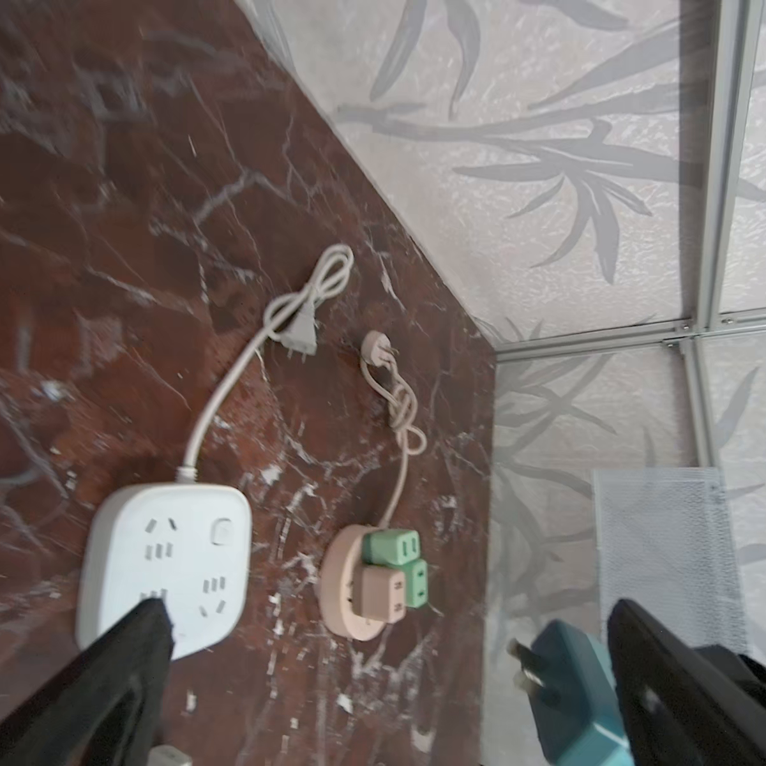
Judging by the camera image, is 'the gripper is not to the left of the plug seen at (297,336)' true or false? true
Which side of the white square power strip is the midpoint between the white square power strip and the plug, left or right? right
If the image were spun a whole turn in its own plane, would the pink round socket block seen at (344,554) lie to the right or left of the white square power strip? right
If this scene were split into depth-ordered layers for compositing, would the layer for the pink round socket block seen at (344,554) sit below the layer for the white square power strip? yes
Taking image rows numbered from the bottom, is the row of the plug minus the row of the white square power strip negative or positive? positive
